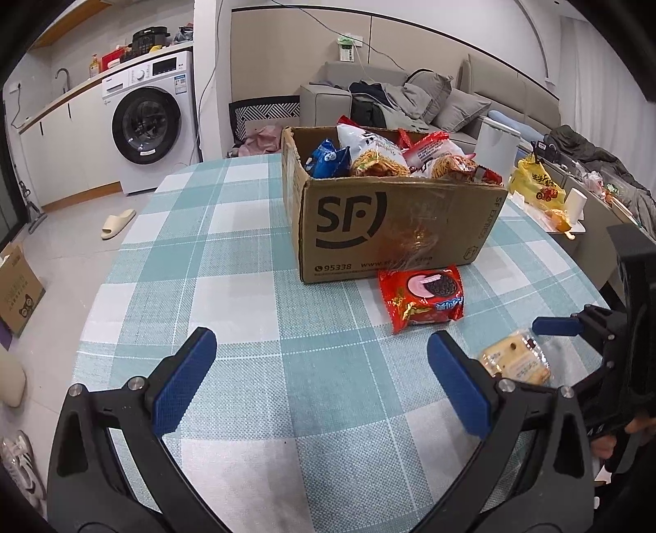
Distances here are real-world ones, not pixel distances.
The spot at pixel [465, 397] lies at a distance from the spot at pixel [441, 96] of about 215.9 cm.
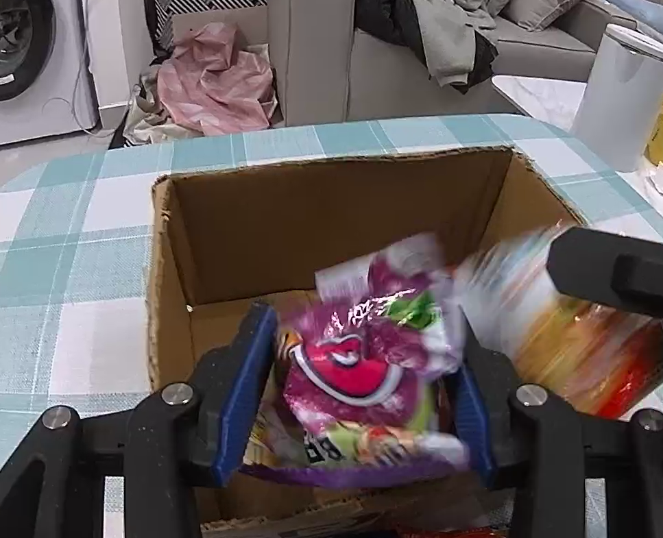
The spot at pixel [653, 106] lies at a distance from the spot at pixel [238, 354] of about 87.1 cm.
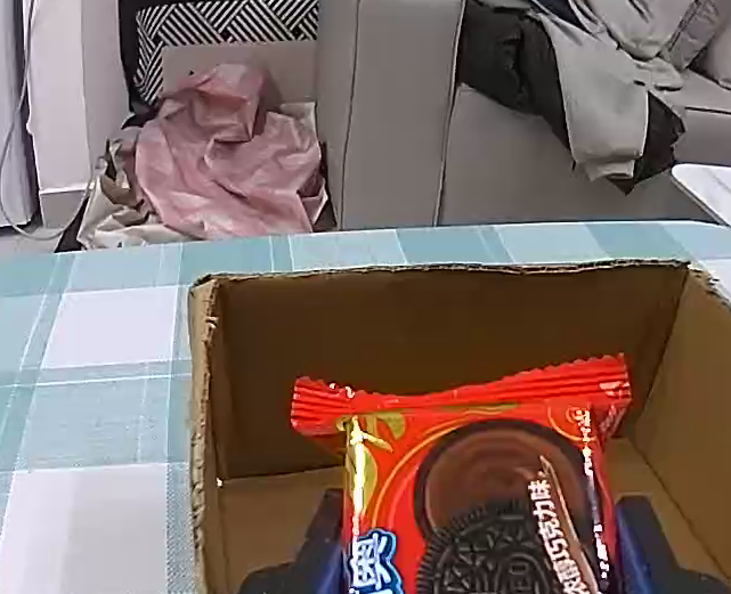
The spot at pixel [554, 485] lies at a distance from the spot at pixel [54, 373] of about 39.4 cm.
